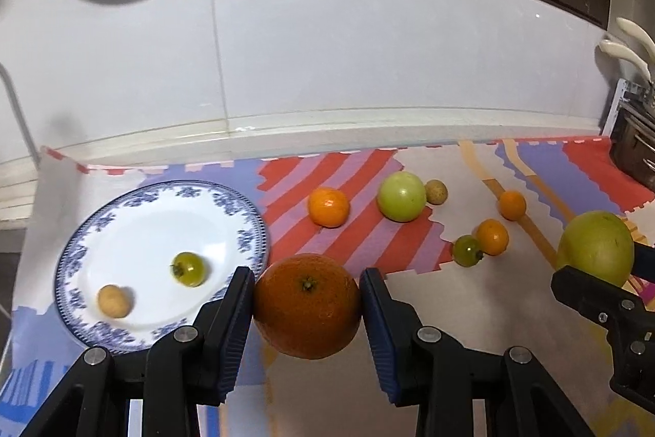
Query: To stop the orange seen at (329,206) from being pushed sideways into the small tan fruit seen at (434,188), which side of the orange seen at (329,206) should a stopper go on, right or left, as the camera sees it?
Result: right
Query: Sliding the small tan fruit seen at (434,188) straight sideways out of the frame, which way is the shorter trip, right or left?
Result: right
Query: With col = int(2 * x / width), which index would the blue-and-white plate seen at (129,244) get, column 1 or column 0?
Result: column 0
